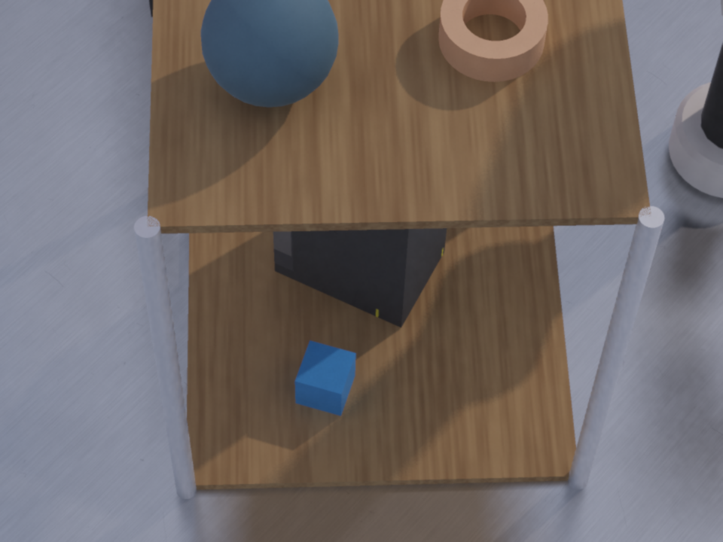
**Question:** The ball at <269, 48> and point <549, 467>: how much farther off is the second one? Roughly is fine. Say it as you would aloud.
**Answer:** Eleven inches

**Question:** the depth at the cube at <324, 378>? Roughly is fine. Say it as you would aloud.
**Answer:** Forty-six inches

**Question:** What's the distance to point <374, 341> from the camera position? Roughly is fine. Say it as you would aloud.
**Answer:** Forty-seven inches

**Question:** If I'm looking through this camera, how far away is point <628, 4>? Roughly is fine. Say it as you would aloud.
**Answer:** Fifty-three inches

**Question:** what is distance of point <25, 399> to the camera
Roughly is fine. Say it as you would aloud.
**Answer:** Forty-seven inches

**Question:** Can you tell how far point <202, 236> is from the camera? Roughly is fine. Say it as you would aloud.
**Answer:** Forty-nine inches

